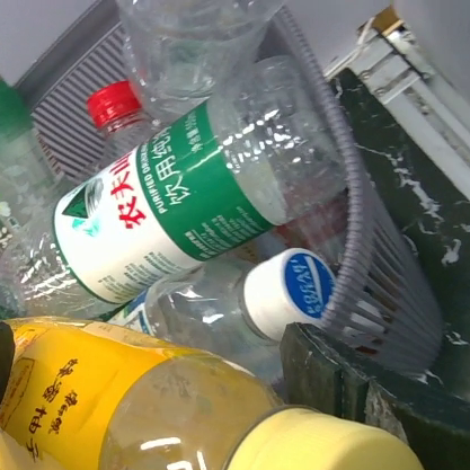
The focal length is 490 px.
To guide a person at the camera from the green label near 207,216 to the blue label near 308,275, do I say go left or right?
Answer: right
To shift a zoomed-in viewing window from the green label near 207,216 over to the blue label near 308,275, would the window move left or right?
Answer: right
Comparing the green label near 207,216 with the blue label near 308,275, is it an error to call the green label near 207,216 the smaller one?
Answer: yes
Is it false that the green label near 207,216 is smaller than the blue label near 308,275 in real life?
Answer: yes
